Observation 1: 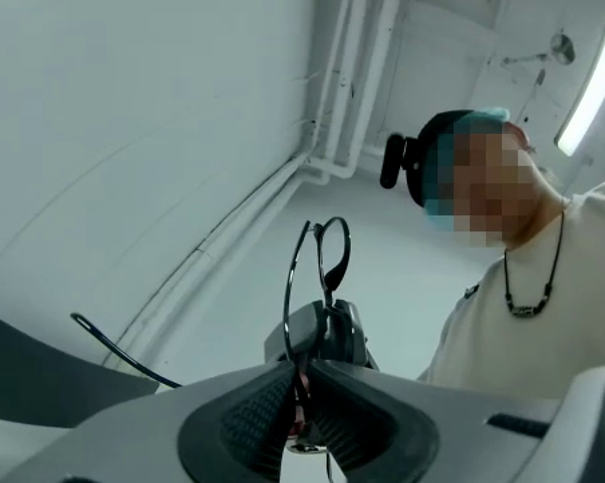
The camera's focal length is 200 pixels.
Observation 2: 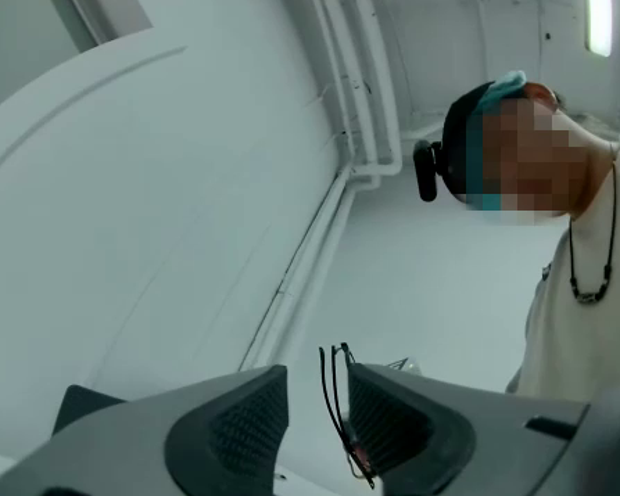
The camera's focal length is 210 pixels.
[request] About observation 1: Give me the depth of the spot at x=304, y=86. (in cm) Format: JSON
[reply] {"estimate_cm": 131.2}
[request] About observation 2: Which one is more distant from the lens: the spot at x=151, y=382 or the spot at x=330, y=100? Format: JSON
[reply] {"estimate": "spot at x=330, y=100"}
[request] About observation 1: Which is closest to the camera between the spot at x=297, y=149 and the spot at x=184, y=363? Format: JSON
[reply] {"estimate": "spot at x=184, y=363"}
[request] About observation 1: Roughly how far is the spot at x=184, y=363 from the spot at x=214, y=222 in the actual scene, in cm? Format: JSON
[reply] {"estimate_cm": 67.1}
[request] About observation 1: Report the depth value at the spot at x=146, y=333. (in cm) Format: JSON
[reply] {"estimate_cm": 56.3}
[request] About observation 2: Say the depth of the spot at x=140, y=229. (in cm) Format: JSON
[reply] {"estimate_cm": 47.9}
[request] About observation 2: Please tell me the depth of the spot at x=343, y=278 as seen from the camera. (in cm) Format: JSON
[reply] {"estimate_cm": 119.9}
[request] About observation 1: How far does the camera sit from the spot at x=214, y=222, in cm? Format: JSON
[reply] {"estimate_cm": 94.9}
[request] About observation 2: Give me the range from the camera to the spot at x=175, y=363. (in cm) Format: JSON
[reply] {"estimate_cm": 53.7}
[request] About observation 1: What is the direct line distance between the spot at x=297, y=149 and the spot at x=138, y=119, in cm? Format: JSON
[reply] {"estimate_cm": 132.0}
